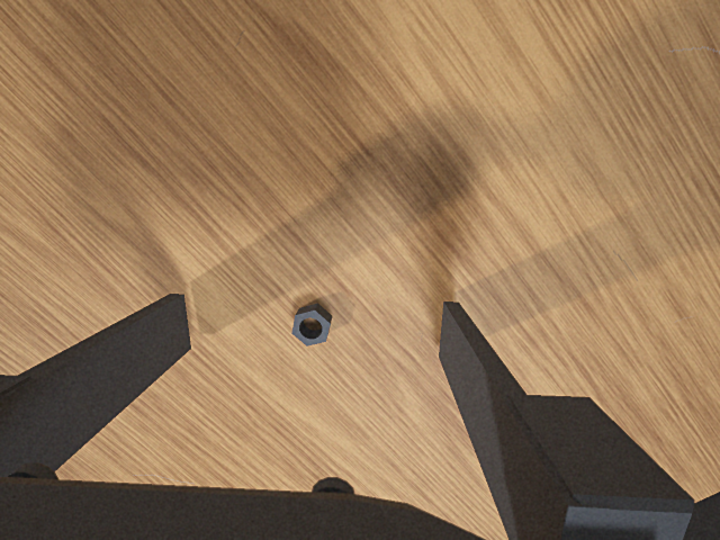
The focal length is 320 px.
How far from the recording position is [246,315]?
4.78 inches

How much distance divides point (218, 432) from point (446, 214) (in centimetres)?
13.1

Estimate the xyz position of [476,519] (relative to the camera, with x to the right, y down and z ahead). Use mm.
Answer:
(53, 114, 146)

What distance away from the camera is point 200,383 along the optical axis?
132 millimetres

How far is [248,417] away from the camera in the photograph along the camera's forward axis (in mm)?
135

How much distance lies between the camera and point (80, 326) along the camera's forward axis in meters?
0.127

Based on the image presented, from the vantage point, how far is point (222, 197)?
0.109 metres

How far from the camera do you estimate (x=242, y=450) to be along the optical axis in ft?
0.462

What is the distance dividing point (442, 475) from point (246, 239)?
129 mm

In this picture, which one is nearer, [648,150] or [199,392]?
[648,150]

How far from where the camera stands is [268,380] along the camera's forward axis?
5.10 inches

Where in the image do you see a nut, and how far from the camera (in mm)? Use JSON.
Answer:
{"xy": [305, 331], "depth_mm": 119}

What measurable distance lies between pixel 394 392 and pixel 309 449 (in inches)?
1.86

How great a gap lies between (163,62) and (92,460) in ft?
0.562

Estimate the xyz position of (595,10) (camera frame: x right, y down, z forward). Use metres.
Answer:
(0.066, -0.072, 0.089)

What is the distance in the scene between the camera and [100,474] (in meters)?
0.149
